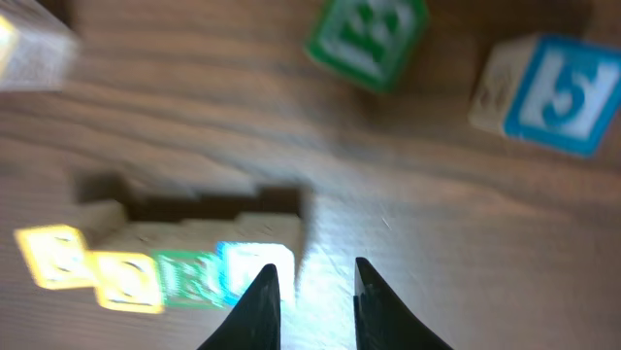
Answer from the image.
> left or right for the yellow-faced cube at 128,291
left
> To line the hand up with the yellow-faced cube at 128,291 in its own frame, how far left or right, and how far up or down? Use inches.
3.2 left / 1.4 down
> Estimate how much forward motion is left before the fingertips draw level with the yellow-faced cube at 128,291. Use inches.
1.3
